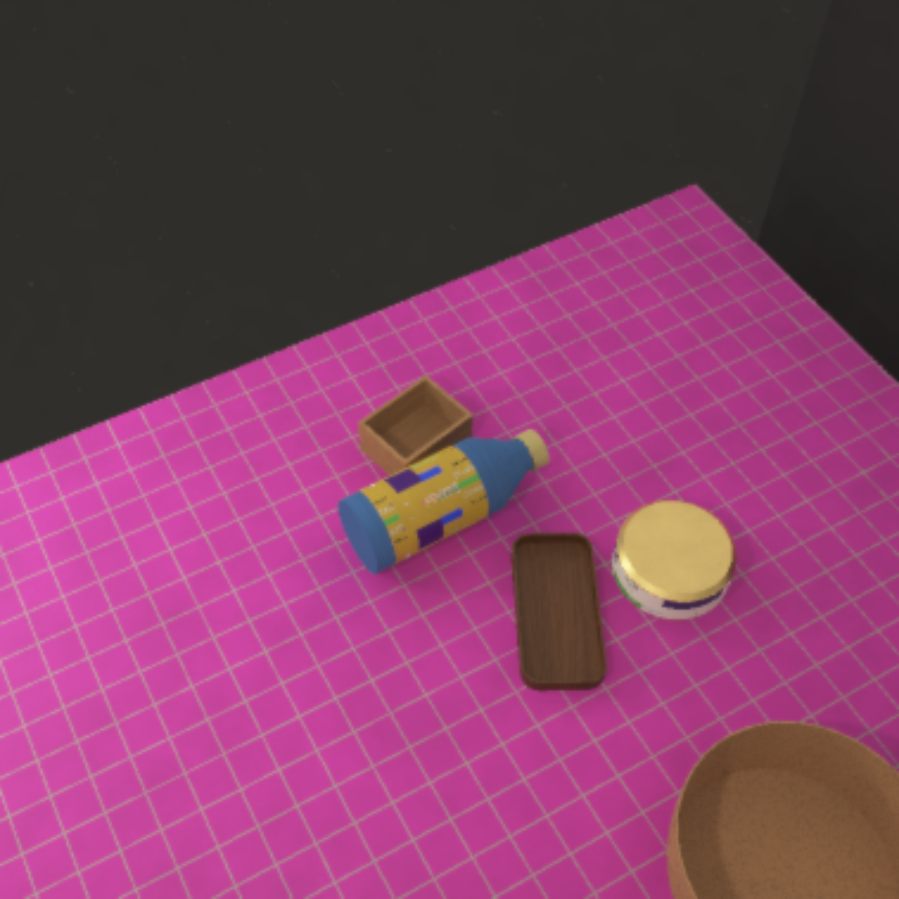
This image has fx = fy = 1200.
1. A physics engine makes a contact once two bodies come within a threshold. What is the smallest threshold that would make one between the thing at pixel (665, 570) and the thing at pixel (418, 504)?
7 cm
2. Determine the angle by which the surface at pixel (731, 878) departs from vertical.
90 deg
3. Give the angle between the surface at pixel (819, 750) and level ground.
86 deg
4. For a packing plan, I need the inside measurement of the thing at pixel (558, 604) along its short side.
6 cm
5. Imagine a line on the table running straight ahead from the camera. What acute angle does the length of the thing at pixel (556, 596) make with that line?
3 deg
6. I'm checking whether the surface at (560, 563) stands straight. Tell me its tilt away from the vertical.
90 deg
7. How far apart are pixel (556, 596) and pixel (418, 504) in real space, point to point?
12 cm
